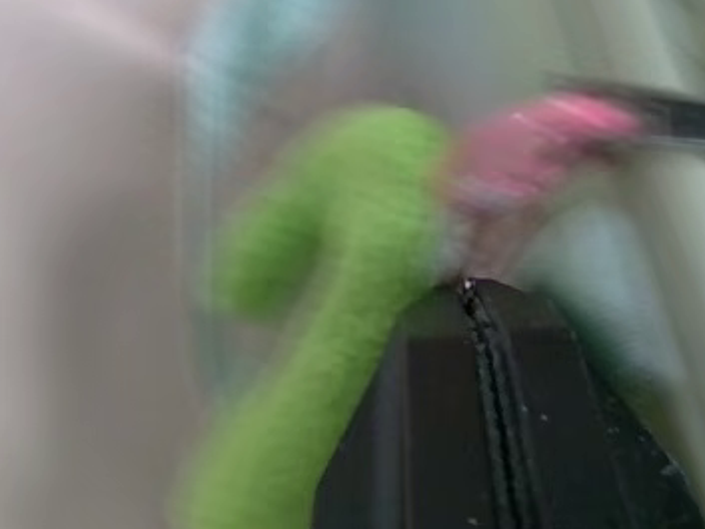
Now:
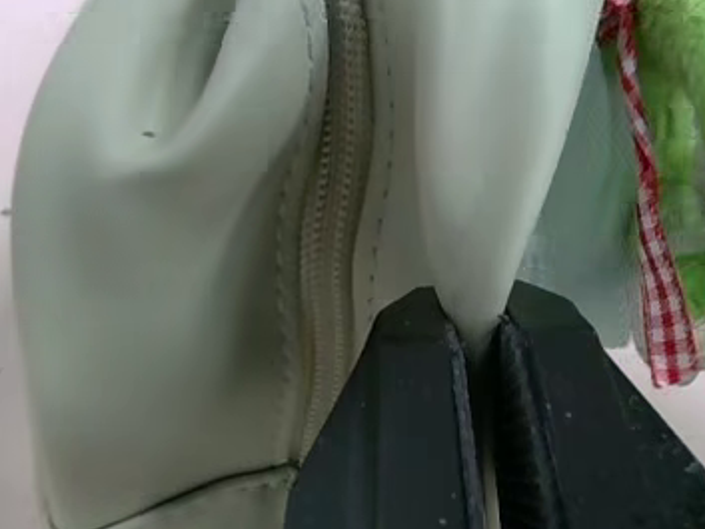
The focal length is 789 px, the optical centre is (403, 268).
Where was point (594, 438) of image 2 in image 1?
on the gripper
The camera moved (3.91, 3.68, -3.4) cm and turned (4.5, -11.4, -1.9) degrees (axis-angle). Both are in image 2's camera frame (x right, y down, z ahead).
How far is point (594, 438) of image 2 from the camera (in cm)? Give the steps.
In image 1: it moves with the camera, so can't triangulate
Depth ≈ 6.5 cm
